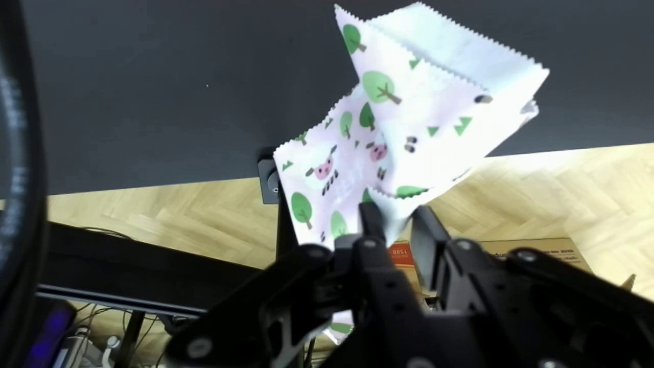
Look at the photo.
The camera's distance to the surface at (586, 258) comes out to 205.5 cm.
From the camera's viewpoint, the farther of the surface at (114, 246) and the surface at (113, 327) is the surface at (113, 327).
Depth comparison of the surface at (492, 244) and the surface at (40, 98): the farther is the surface at (492, 244).
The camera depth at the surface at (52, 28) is 32.5 cm.
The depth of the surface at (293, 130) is 41.7 cm.
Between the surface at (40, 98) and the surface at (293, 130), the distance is 25.1 cm.
